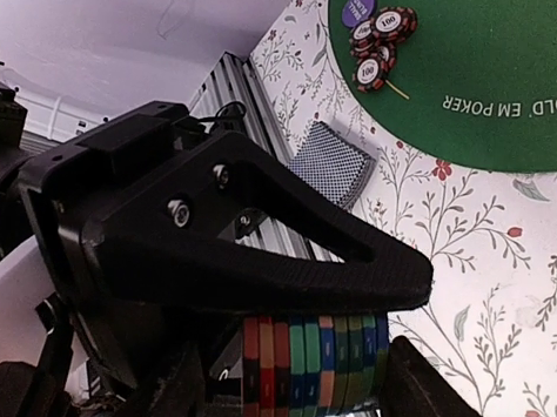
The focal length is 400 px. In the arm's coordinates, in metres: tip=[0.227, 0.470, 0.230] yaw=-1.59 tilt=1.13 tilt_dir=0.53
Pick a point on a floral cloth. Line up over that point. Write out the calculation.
Floral cloth: pixel (537, 324)
Spot straight below the gripper: (527, 316)
Error right in the image ≈ 0.007 m
Error up in the image ≈ -0.008 m
Image right, in the arm's axes = (cos(yaw), sin(yaw)) = (cos(-1.59), sin(-1.59)) = (-0.019, -1.000)
Image up, in the arm's axes = (-sin(yaw), cos(yaw)) = (1.000, -0.019)
Move = error right × image right + error up × image up = 0.007 × (-0.019, -1.000) + (-0.008) × (1.000, -0.019) = (-0.008, -0.007) m
New position = tip + move = (0.227, 0.470) + (-0.008, -0.007) = (0.219, 0.463) m
Length of the move = √((-0.008)² + (-0.007)²) = 0.011 m
Already lined up (within 0.02 m)? 0.011 < 0.02, so yes
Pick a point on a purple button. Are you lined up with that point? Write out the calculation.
Purple button: pixel (360, 7)
Spot straight below the gripper: (527, 316)
Error right in the image ≈ -0.096 m
Error up in the image ≈ 0.333 m
Image right, in the arm's axes = (cos(yaw), sin(yaw)) = (cos(-1.59), sin(-1.59)) = (-0.019, -1.000)
Image up, in the arm's axes = (-sin(yaw), cos(yaw)) = (1.000, -0.019)
Move = error right × image right + error up × image up = -0.096 × (-0.019, -1.000) + 0.333 × (1.000, -0.019) = (0.335, 0.090) m
New position = tip + move = (0.227, 0.470) + (0.335, 0.090) = (0.562, 0.560) m
Length of the move = √(0.335² + 0.090²) = 0.347 m
Lined up (within 0.02 m)? 0.347 ≥ 0.02, so no
